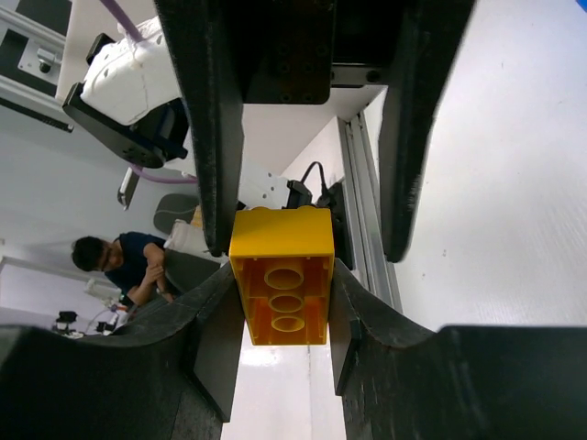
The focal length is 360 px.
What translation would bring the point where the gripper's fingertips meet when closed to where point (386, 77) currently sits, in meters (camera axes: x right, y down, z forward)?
(0.042, -0.078, 0.002)

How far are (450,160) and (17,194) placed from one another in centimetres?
301.7

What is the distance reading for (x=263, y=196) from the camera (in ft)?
1.790

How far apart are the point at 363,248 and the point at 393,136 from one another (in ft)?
1.632

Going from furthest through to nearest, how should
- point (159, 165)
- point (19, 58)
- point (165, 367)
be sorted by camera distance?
point (19, 58)
point (159, 165)
point (165, 367)

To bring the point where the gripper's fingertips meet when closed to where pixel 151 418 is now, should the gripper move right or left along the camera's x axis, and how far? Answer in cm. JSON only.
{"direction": "left", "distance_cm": 2.0}

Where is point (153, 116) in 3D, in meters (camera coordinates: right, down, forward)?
(-0.167, -0.113, 0.403)

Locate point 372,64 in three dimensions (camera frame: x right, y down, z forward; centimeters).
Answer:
(3.0, -6.4, 14.9)

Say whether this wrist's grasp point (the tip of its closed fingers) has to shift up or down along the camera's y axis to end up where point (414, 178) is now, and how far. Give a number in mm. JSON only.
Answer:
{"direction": "up", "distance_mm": 31}

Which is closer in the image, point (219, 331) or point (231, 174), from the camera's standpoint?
point (219, 331)

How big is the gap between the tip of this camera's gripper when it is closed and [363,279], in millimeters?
441

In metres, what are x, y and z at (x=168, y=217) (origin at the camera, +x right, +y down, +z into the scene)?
(-0.984, 0.002, 2.652)

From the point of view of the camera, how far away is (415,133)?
4.26 inches

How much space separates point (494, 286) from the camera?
389 mm

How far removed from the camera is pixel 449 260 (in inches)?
17.65

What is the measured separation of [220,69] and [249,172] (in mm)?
423

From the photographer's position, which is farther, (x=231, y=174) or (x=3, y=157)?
(x=3, y=157)

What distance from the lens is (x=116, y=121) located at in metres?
0.372

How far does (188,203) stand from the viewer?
2692mm

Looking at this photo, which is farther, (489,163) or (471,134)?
(471,134)

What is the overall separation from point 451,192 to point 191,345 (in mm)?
470

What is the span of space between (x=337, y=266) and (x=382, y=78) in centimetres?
8.4

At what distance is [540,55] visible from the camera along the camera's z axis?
43.9 centimetres

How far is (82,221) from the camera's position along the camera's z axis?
2708 millimetres

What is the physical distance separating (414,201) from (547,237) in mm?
327

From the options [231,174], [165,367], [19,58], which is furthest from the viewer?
[19,58]

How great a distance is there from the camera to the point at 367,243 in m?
0.596
